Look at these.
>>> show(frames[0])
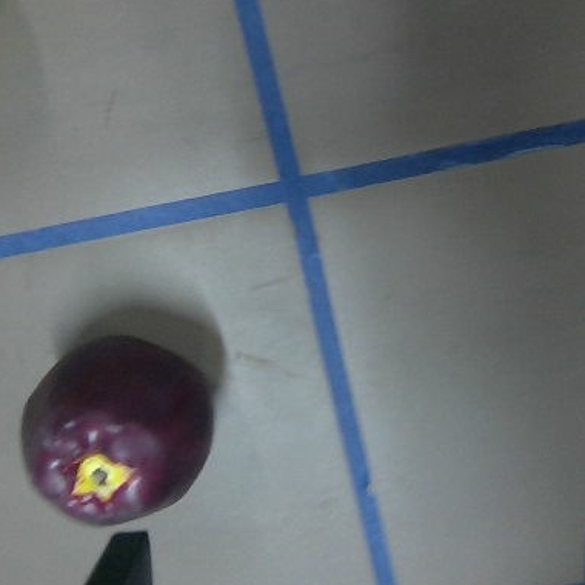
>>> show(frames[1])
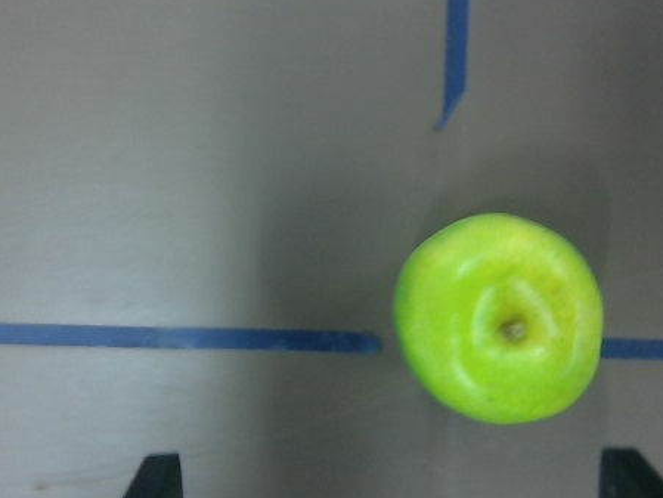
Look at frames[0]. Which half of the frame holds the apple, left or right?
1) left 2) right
1)
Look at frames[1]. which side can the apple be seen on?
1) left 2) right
2)
